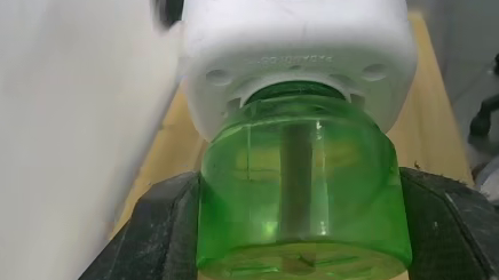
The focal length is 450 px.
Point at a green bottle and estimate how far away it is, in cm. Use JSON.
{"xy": [302, 212], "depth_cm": 8.1}
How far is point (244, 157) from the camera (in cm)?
8.8
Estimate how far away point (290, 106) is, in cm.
9.1
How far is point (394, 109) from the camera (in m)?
0.11
